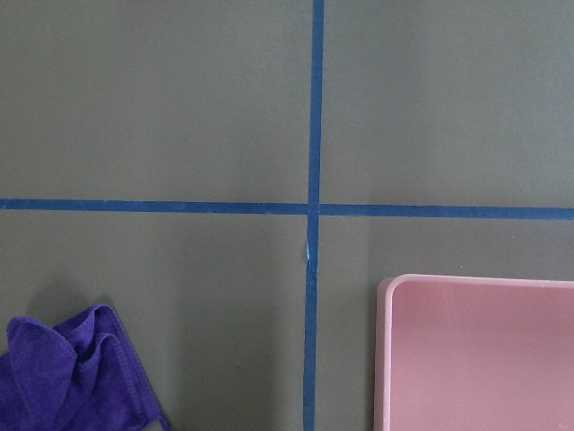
Query: Estimate the distance that separates the spot at pixel (177, 54) and the spot at pixel (529, 289). (in centimeters) A rough figure will do.
Result: 38 centimeters.
Query: Find the distance between the spot at pixel (177, 54) and the camera. (in centimeters) A rough figure will do.
Result: 39 centimeters.
Query: What's the distance from my viewpoint to the spot at pixel (529, 289) in centimeters? A rough figure will do.
Result: 35 centimeters.
Query: What distance separates the spot at pixel (22, 312) from the camera in centimeters? A rough figure will do.
Result: 38 centimeters.
Query: From where this photo was taken, how far away is the spot at pixel (146, 49) in centimeters? A rough figure will do.
Result: 39 centimeters.
Query: What's the camera depth reading for the spot at pixel (508, 277) in centimeters? A rough figure will do.
Result: 35 centimeters.
